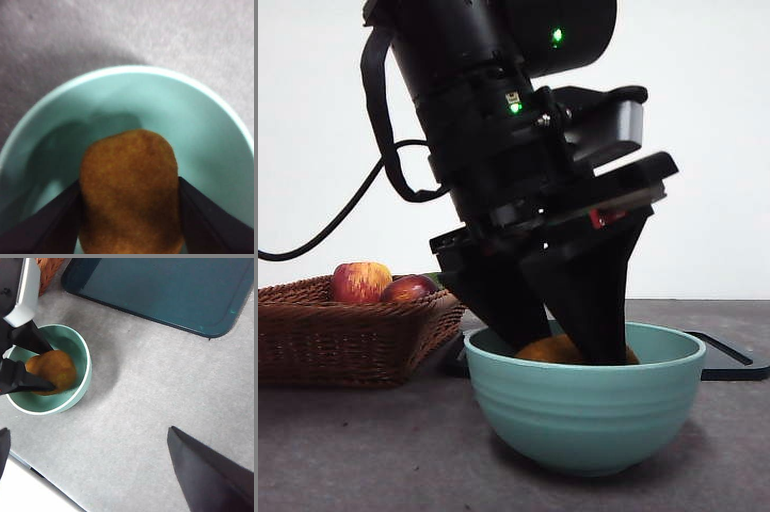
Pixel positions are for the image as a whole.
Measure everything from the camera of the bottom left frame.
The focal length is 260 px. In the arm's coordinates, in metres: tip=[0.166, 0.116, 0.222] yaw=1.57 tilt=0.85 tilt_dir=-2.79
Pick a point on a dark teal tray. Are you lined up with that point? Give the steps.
Dark teal tray: at (171, 277)
Where the gripper would land, going straight down: (151, 467)
Error right in the image ≈ 0.050 m
Error up in the image ≈ 0.250 m
Image right, in the arm's axes = (cos(yaw), sin(yaw)) = (cos(1.57), sin(1.57)) = (0.001, 1.000)
Image up, in the arm's axes = (-sin(yaw), cos(yaw)) = (-1.000, 0.001)
Move = error right * image right + error up * image up = 0.050 * (0.001, 1.000) + 0.250 * (-1.000, 0.001) = (-0.250, 0.050) m
Target = tip + move = (0.166, 0.116) + (-0.250, 0.050) = (-0.084, 0.166) m
Distance to move = sqrt((-0.250)^2 + 0.050^2) = 0.255 m
Lined up (within 0.02 m)? 0.255 >= 0.02, so no
